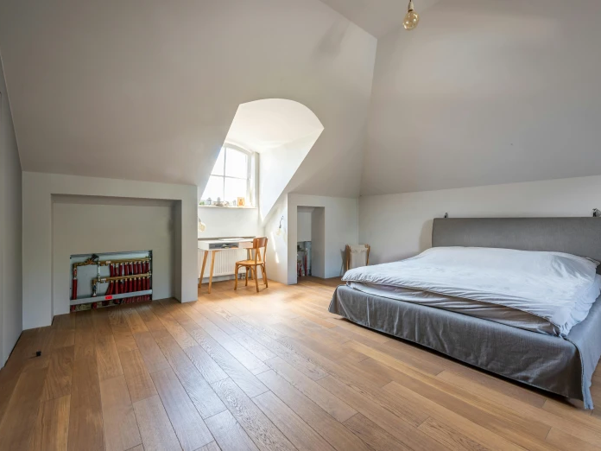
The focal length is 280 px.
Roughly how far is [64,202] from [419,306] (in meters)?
4.01

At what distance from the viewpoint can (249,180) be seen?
5.35 metres

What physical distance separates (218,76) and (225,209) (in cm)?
262

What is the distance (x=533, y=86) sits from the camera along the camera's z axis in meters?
2.65

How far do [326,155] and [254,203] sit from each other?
177 centimetres

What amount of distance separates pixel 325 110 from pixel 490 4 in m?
1.78

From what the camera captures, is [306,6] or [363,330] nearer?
[306,6]

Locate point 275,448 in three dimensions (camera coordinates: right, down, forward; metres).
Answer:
(-0.12, 1.07, 1.37)

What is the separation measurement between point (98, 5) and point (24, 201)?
2.11 meters

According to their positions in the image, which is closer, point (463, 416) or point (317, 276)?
point (463, 416)

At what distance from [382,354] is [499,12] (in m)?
2.97

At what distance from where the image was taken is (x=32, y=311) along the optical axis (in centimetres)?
300

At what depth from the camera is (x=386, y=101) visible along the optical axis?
357 centimetres

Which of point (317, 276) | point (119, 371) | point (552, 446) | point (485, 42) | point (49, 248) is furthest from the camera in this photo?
point (317, 276)

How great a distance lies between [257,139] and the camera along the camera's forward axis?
15.4ft

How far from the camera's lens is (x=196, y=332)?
9.26 feet

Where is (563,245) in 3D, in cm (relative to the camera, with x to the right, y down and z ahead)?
(306, 24, 318)

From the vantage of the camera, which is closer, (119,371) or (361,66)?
(119,371)

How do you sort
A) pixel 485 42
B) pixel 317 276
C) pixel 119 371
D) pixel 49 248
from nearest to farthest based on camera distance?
pixel 119 371, pixel 485 42, pixel 49 248, pixel 317 276

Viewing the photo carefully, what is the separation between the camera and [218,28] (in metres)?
2.29

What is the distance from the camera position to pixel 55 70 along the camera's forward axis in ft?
7.32

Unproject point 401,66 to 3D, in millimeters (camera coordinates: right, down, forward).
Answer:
(1114, -1742, 3084)

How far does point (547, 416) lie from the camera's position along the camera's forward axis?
155 centimetres
